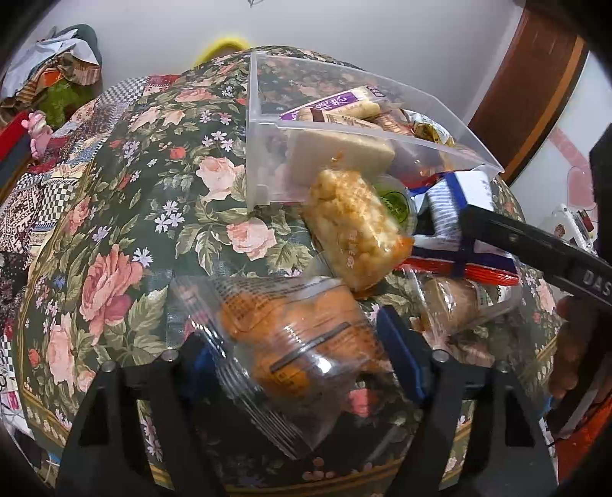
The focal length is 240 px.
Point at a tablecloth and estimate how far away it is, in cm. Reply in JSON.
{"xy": [115, 248], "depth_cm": 11.8}
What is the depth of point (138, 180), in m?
0.157
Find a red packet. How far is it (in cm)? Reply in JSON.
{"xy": [478, 273], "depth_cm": 12.0}
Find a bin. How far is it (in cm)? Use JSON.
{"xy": [260, 125], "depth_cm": 10.8}
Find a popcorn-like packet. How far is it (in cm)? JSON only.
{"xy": [356, 233], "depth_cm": 12.6}
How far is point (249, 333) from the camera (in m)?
0.086
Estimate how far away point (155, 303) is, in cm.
10.7
